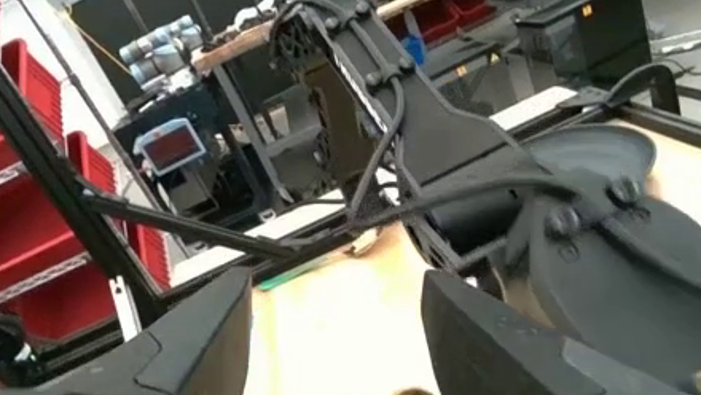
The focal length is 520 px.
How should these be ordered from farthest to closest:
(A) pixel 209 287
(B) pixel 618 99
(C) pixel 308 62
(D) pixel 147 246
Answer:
(D) pixel 147 246
(B) pixel 618 99
(C) pixel 308 62
(A) pixel 209 287

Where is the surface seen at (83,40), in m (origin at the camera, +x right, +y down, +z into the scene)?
(-2.346, -1.381, 4.266)

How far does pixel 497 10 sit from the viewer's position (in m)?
3.519

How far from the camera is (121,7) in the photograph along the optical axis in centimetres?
425.2

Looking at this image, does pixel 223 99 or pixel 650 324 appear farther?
pixel 223 99

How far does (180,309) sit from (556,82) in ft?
8.930

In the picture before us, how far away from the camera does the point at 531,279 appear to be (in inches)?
7.47

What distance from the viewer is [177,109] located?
8.463 ft

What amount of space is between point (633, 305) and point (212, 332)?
156 mm

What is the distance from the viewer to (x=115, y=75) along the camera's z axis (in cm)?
435.4

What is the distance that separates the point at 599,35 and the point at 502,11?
1.168 metres

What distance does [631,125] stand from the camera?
73.2 cm

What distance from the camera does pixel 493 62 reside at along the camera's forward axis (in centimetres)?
242.1

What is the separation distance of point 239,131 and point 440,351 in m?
3.069

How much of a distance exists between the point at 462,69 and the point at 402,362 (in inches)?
80.35

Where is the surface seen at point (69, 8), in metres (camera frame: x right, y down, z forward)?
(-2.455, -1.651, 4.218)

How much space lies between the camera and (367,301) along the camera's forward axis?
625 mm

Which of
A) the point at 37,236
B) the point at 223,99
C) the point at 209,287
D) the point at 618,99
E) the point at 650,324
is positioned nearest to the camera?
the point at 209,287

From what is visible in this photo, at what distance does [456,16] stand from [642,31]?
1325 millimetres

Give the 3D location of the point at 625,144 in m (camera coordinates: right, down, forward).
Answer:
(0.324, -0.064, 0.654)

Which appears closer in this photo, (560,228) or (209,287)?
(209,287)

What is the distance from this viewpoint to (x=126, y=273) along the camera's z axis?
0.707 m

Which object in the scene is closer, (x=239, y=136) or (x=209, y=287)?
(x=209, y=287)
